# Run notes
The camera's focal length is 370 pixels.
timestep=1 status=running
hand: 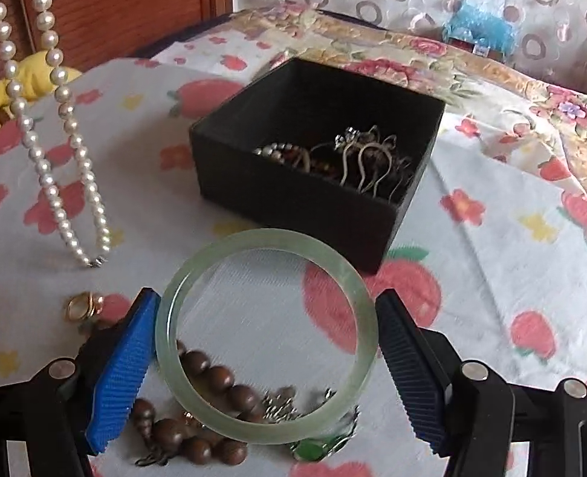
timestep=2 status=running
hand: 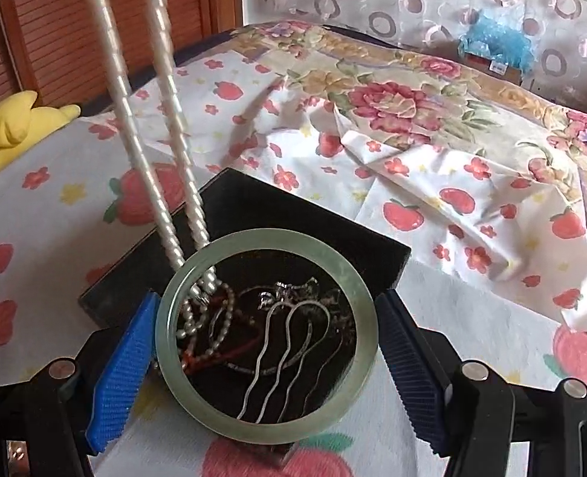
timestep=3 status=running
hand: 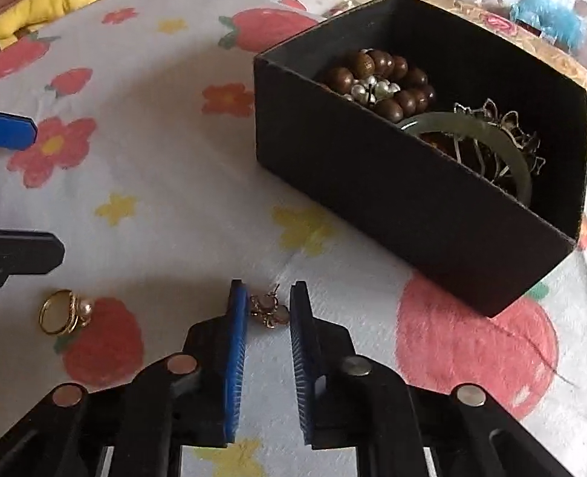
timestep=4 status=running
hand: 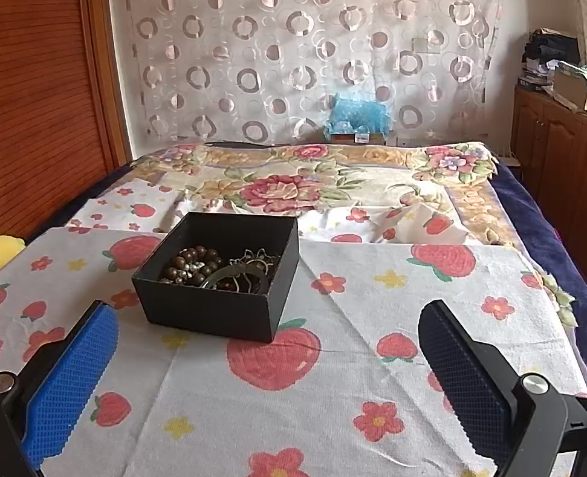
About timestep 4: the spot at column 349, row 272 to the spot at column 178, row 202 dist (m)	0.879
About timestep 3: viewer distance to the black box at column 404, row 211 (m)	0.127
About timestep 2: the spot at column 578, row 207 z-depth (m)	0.694
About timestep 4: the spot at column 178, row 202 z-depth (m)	1.149
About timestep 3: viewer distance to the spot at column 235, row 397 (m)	0.076
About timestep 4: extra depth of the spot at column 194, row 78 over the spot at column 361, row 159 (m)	0.672
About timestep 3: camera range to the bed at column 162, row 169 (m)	0.165
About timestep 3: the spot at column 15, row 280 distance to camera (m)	0.127
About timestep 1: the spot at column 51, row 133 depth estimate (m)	0.298
